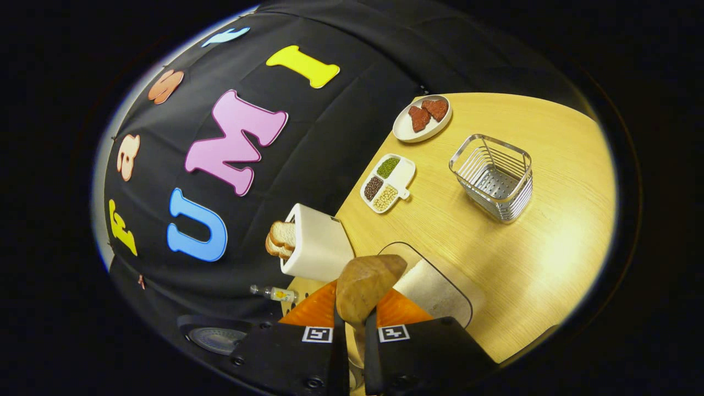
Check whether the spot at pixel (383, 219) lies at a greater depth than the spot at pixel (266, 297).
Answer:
No.
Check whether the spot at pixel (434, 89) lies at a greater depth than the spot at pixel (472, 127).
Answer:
Yes.
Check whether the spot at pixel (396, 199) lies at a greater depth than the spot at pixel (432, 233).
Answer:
Yes.
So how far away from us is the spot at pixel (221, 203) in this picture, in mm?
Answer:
The camera is 511 mm from the spot at pixel (221, 203).
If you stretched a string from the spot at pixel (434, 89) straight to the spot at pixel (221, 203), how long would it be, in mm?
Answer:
1124 mm or so.
